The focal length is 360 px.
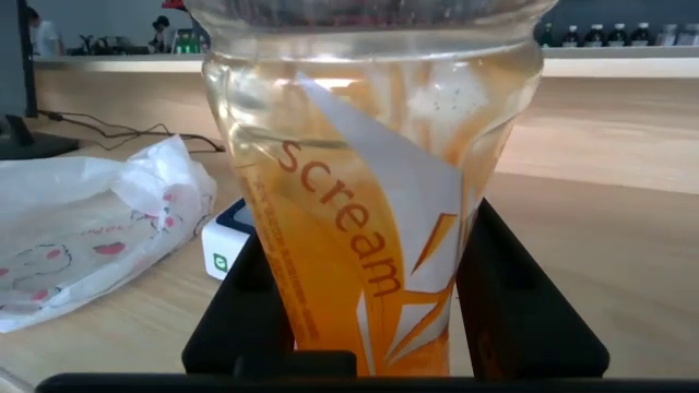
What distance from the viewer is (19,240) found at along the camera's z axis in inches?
16.52

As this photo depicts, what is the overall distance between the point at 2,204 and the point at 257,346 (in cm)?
54.7

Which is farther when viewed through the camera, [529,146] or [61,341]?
[529,146]

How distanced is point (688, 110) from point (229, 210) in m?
0.528

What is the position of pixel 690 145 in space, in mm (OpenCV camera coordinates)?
(414, -69, 425)

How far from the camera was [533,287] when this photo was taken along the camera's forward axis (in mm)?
78

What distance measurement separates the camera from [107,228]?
1.463 feet

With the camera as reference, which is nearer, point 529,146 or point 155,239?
point 155,239

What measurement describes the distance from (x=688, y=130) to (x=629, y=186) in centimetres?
8.9

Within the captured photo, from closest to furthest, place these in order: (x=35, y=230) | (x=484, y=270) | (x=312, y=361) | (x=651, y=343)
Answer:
(x=312, y=361), (x=484, y=270), (x=651, y=343), (x=35, y=230)

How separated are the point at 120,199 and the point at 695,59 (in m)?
0.686

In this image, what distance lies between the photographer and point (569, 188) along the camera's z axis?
482mm

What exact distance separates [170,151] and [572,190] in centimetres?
54.7

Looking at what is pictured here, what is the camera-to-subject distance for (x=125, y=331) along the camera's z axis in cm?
29.7

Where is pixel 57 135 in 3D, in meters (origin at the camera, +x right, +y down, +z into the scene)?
(-0.678, -0.155, 0.816)

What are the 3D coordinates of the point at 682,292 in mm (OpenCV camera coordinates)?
(296, 80, 314)

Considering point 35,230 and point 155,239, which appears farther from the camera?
point 35,230

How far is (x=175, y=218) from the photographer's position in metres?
0.384

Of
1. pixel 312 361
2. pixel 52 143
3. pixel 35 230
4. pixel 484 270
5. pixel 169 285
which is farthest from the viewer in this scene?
pixel 52 143

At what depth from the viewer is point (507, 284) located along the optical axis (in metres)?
0.082

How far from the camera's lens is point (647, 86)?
0.412 m

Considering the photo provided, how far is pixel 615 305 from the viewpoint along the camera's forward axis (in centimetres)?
30.5

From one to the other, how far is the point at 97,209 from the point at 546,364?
57.5 cm
